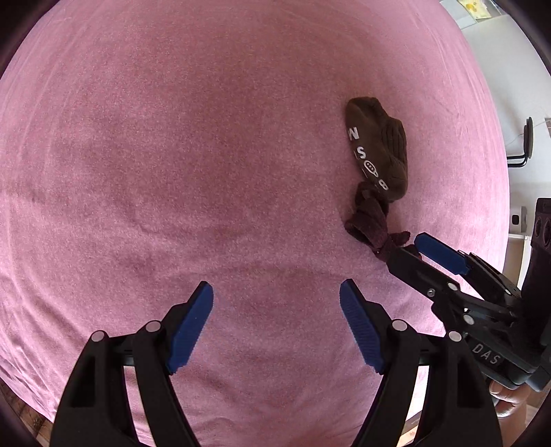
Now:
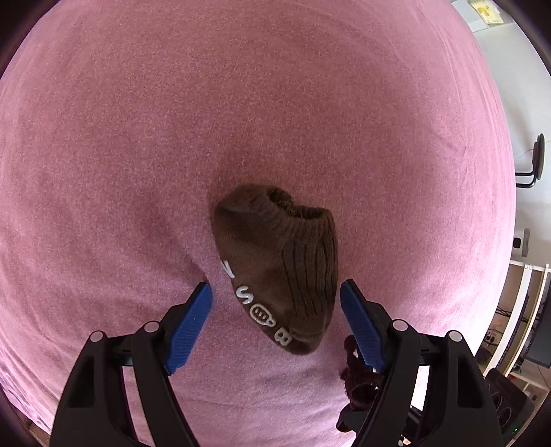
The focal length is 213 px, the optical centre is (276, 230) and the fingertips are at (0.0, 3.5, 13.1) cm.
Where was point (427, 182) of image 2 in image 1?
[436, 126]
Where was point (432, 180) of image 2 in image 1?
[439, 125]
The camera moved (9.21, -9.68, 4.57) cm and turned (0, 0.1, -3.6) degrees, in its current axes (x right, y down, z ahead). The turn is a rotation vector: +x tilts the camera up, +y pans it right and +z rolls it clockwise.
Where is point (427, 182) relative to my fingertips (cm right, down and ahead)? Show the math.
Same point in image 1: (436, 126)
Lens distortion: too large to triangulate
Depth ≈ 17.9 cm
Right of the camera ≈ 16.1 cm
Down from the camera ≈ -5.1 cm
From the fingertips = (right, down, depth) − fingertips = (16.1, -5.1, 17.9) − (0.0, 3.5, 13.1) = (16.1, -8.6, 4.8) cm
Between the fingers? no
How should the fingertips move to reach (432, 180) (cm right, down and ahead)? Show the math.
Same point in image 1: (439, 125)
Lens distortion: too large to triangulate
Depth ≈ 18.1 cm
Right of the camera ≈ 17.0 cm
Down from the camera ≈ -5.4 cm
From the fingertips = (right, down, depth) − fingertips = (17.0, -5.4, 18.1) − (0.0, 3.5, 13.1) = (17.0, -8.9, 5.0) cm
Between the fingers? no
